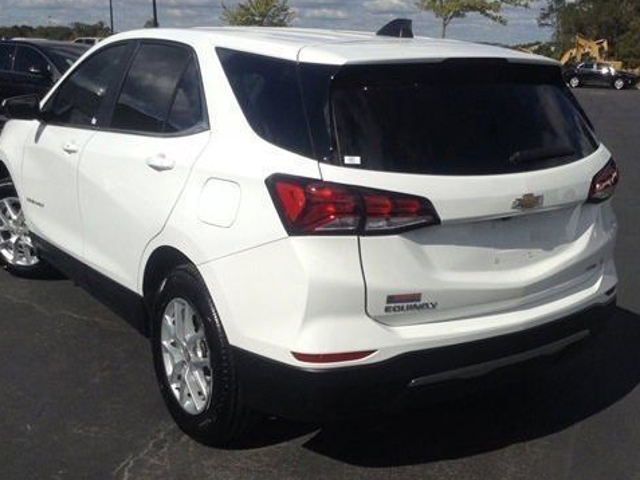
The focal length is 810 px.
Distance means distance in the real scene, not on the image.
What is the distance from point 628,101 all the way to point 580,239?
3084 cm

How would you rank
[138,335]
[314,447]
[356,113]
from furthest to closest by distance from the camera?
1. [138,335]
2. [314,447]
3. [356,113]

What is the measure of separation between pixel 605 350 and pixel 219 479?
8.38 ft

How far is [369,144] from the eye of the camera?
3026 millimetres

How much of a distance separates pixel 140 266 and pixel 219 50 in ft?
3.56

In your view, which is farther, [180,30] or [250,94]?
[180,30]

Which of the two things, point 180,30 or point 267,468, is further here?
point 180,30

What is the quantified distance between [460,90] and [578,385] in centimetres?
186

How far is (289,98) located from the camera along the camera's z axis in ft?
10.4

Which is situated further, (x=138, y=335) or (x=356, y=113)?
(x=138, y=335)

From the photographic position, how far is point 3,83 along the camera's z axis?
13.6 m

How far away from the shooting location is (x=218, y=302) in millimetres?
3275

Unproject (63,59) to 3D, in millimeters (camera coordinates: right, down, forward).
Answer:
(-4009, -2824, 12828)

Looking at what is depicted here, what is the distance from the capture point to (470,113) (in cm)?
329

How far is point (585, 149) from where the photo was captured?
368 centimetres

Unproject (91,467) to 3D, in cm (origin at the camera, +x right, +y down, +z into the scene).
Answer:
(-95, 95, 343)

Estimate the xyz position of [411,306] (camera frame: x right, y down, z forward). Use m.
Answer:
(0.34, 0.25, 3.06)

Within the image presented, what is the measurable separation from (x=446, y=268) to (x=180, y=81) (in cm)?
162

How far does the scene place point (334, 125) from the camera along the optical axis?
9.94 feet

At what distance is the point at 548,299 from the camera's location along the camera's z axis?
348 cm

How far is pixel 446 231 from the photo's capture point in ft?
10.1

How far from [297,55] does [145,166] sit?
40.3 inches

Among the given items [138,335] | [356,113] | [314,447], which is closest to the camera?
[356,113]
